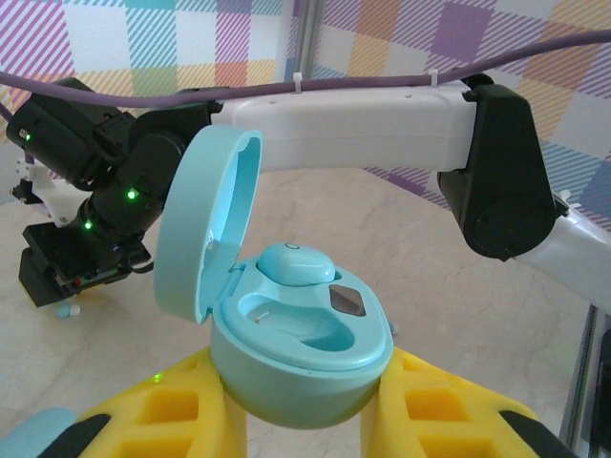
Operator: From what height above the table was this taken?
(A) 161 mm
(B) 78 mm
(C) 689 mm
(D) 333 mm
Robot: D
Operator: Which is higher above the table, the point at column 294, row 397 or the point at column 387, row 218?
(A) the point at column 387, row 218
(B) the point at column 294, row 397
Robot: B
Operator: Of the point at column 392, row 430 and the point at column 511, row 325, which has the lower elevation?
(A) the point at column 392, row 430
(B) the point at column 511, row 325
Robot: B
